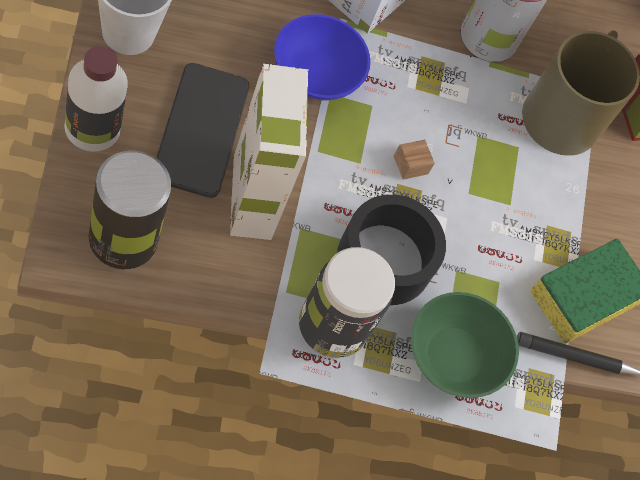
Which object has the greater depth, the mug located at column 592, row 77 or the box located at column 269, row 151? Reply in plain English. Looking at the mug located at column 592, row 77 and the box located at column 269, row 151, the one further back is the mug.
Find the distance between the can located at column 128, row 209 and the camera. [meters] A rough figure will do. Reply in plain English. Seen from the camera, the can located at column 128, row 209 lies at a depth of 1.2 meters.
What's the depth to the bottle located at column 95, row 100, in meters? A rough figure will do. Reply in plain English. The distance from the camera to the bottle located at column 95, row 100 is 1.3 meters.
